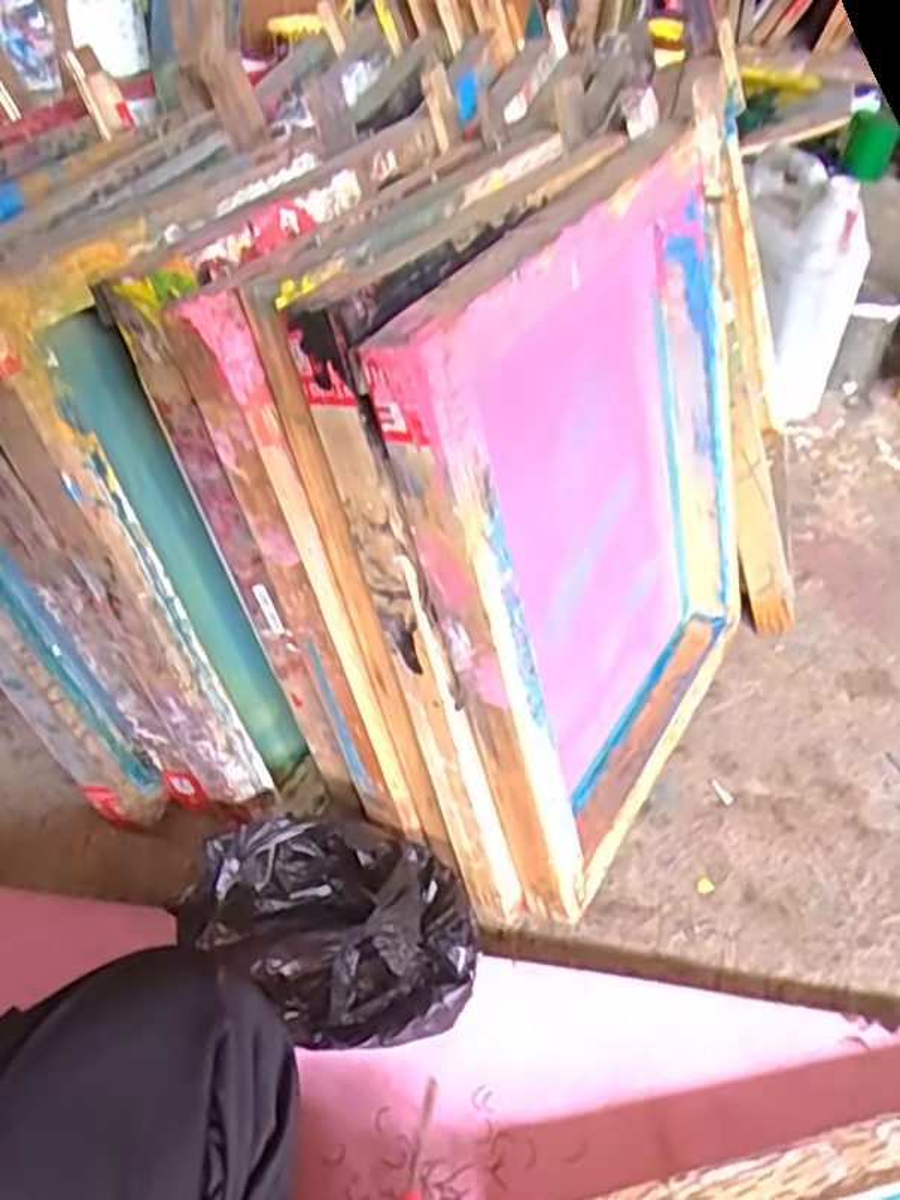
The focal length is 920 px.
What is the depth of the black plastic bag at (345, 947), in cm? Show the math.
Endpoints: (176, 928), (473, 928)
True size ≈ 20.6 cm
Size in pixels = 473 - 176 = 297 px
Depth = focal length · true size / size in pixels = 920 · 20.6 / 297 = 63.8 cm
